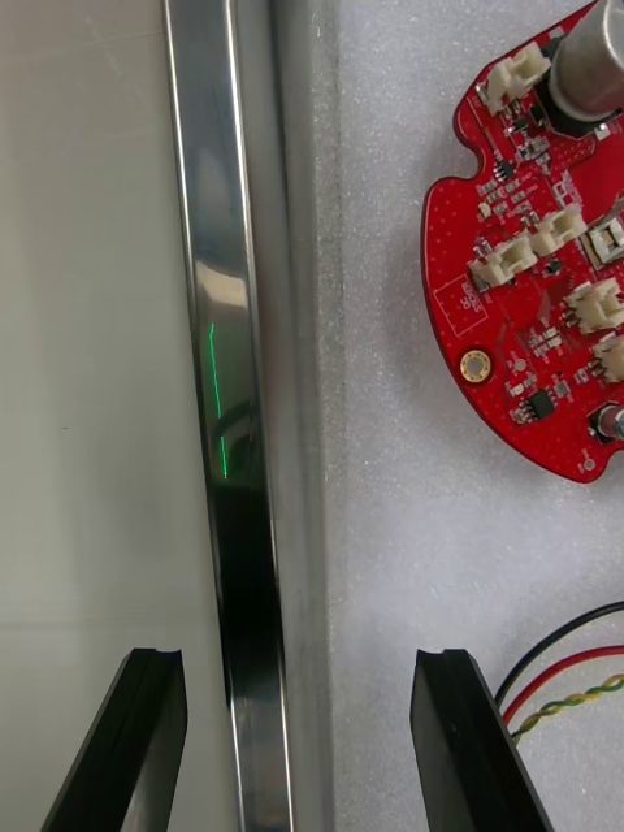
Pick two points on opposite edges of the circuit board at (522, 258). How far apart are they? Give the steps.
Physical size ≈ 7.2 cm
Opposite edges: (522, 44), (522, 455)
Apparent size = 455 - 44 = 411 px
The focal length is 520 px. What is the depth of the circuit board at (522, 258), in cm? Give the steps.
Depth = focal length · physical size / apparent size = 520 · 7.2 / 411 = 9.1 cm
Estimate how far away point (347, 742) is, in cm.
12.6
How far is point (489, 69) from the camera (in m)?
0.089
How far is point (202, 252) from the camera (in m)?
0.094
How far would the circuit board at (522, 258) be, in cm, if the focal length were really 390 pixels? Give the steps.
Depth = focal length · physical size / apparent size = 390 · 7.2 / 411 = 6.8 cm
